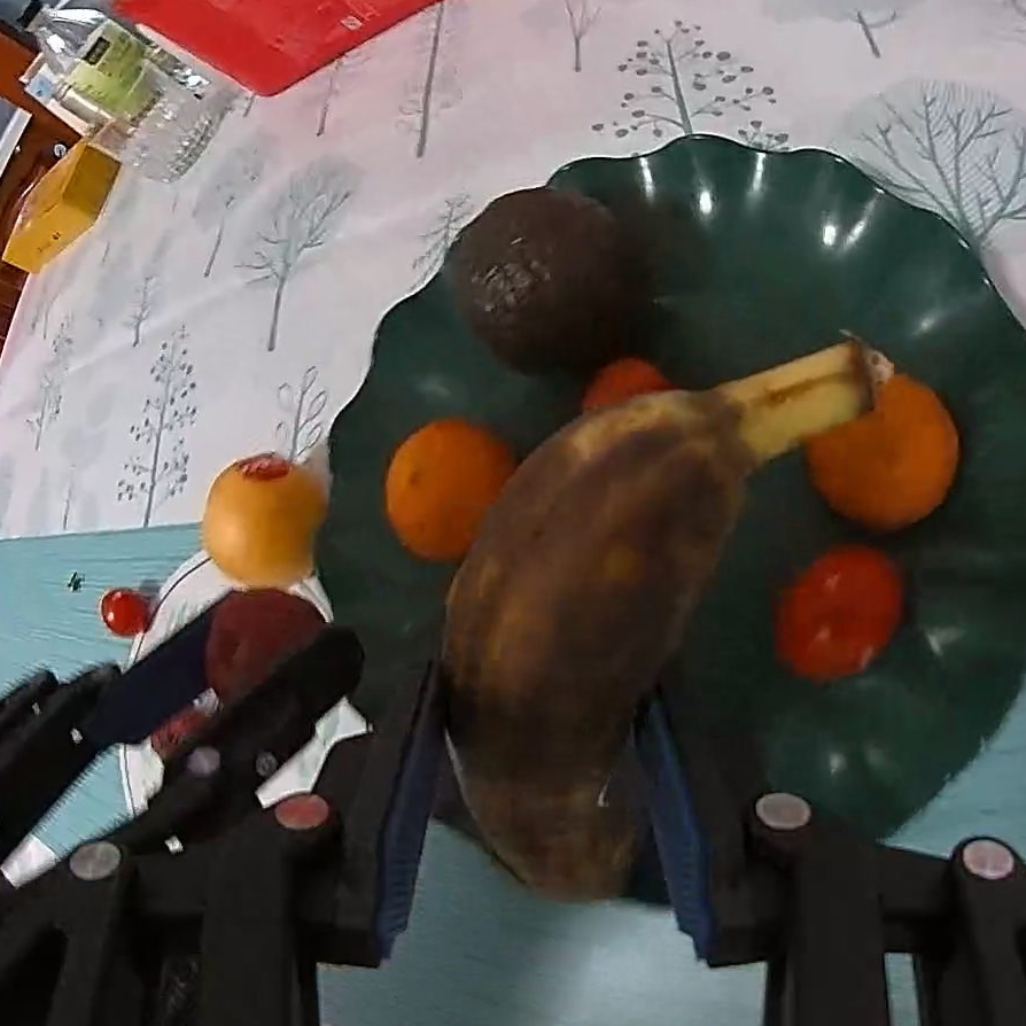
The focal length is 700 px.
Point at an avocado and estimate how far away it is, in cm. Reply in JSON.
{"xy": [545, 272], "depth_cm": 19.5}
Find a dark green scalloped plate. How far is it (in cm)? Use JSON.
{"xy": [775, 256], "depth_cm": 20.7}
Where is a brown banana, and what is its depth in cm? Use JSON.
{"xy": [577, 588], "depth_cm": 9.9}
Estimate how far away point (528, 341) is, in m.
0.21
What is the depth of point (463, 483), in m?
0.21
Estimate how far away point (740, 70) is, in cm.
24.6
